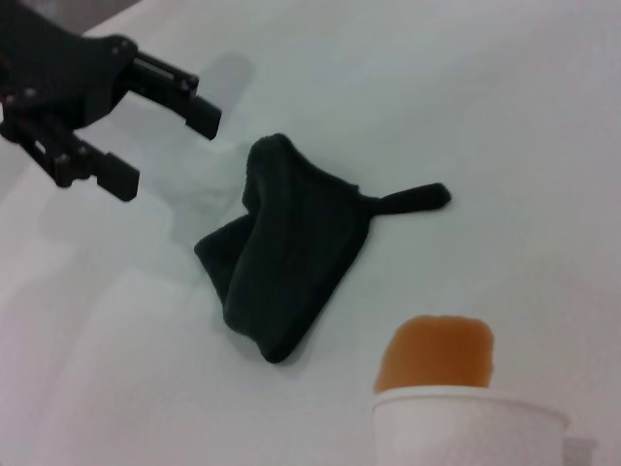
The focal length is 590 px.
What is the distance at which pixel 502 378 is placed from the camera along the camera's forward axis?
0.26 m

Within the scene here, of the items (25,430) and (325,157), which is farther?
(325,157)

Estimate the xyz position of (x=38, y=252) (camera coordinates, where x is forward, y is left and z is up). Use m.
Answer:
(0.400, 0.188, -0.012)

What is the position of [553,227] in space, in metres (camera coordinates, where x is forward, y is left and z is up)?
(0.299, -0.120, 0.004)

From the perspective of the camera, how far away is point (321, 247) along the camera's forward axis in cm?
31.9

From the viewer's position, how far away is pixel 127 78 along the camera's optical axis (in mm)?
335

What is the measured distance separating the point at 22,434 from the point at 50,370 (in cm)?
3.7

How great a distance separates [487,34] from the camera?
1.328 ft

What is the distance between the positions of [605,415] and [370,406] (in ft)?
0.32

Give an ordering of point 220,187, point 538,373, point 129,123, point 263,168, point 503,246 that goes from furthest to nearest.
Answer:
point 129,123, point 220,187, point 263,168, point 503,246, point 538,373

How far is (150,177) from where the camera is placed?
1.363 feet

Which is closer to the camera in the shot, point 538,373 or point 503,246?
point 538,373

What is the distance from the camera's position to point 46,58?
305 mm

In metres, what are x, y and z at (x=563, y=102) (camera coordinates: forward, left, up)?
(0.348, -0.145, 0.078)

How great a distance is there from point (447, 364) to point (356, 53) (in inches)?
10.05

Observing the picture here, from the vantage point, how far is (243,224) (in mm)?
336

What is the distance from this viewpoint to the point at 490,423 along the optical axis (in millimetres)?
191

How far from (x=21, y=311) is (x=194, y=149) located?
154 millimetres

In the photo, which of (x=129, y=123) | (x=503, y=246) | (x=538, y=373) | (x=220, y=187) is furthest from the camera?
(x=129, y=123)

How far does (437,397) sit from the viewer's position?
0.20 metres

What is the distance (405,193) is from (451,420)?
0.539 ft

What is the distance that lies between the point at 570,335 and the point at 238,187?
217mm

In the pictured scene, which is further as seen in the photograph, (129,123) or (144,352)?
(129,123)
